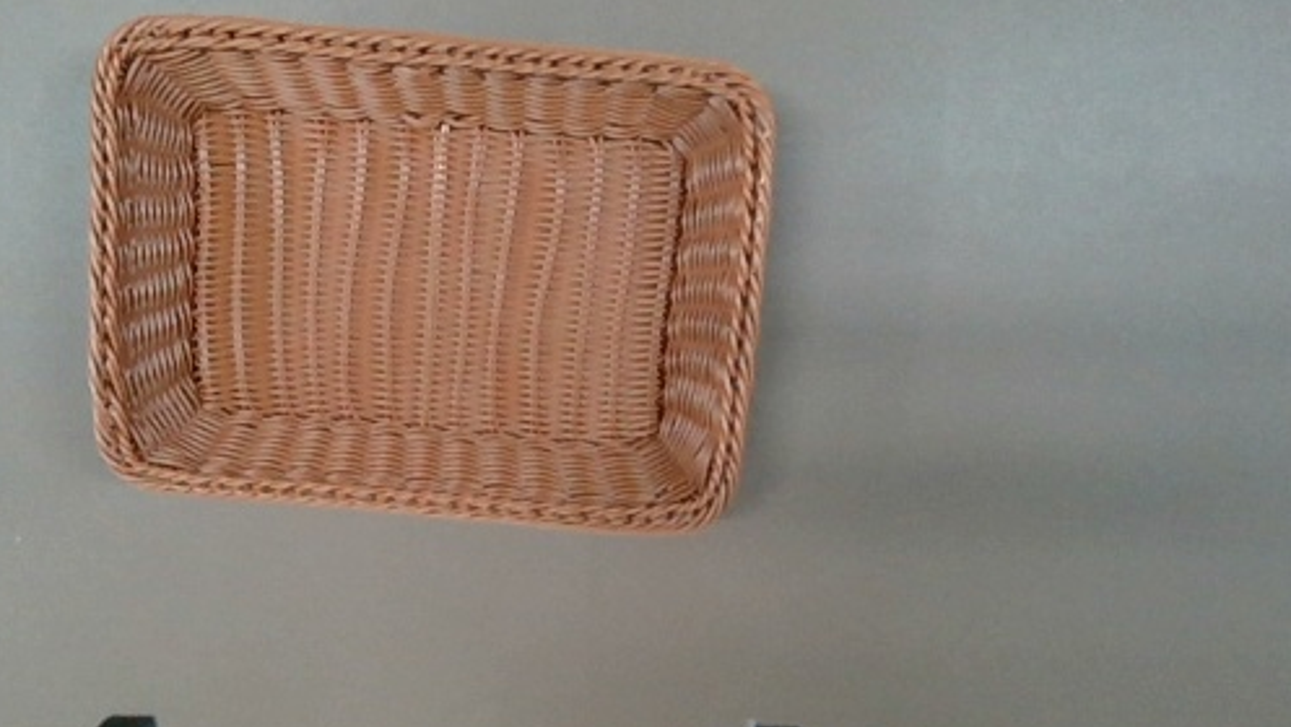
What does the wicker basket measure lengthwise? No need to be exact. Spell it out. Thirty-four centimetres.
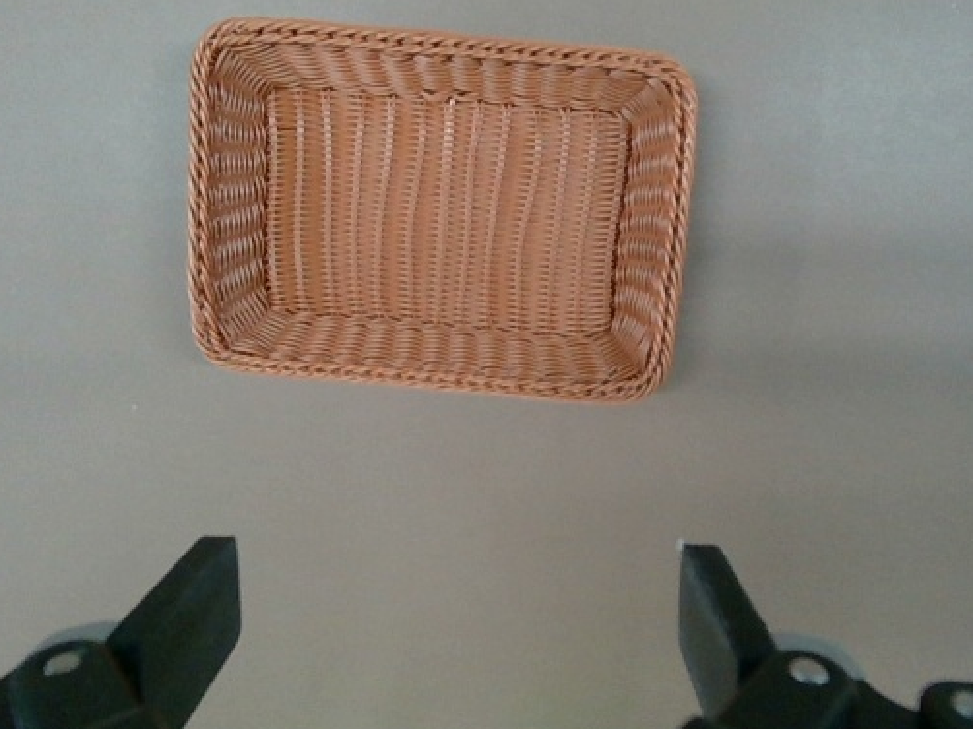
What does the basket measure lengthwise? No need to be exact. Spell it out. Thirty-four centimetres.
